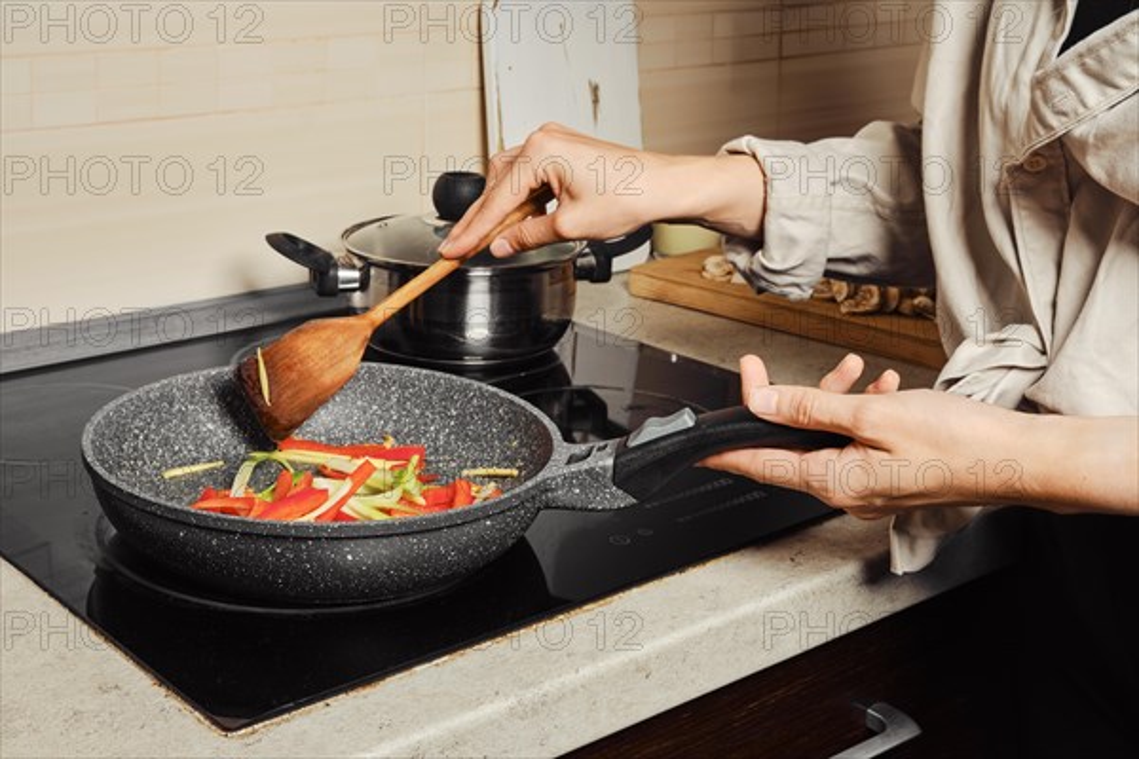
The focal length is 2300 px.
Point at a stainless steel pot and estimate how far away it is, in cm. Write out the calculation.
Location: (467, 295)
Opposite edges: (266, 238), (608, 279)
Size in pixels = sqrt((608 - 266)^2 + (279 - 238)^2) = 344 px
Physical size ≈ 25.5 cm
Distance = focal length * physical size / size in pixels = 2300 * 25.5 / 344 = 170.5 cm
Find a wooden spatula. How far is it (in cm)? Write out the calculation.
Location: (336, 348)
Opposite edges: (253, 408), (549, 192)
Size in pixels = sqrt((549 - 253)^2 + (408 - 192)^2) = 366 px
Physical size ≈ 22.8 cm
Distance = focal length * physical size / size in pixels = 2300 * 22.8 / 366 = 143.3 cm
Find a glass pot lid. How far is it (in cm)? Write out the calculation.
Location: (435, 230)
Opposite edges: (346, 230), (581, 243)
Size in pixels = sqrt((581 - 346)^2 + (243 - 230)^2) = 235 px
Physical size ≈ 17.4 cm
Distance = focal length * physical size / size in pixels = 2300 * 17.4 / 235 = 170.3 cm
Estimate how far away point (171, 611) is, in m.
1.320
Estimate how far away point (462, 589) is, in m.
1.369
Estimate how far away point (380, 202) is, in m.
1.885
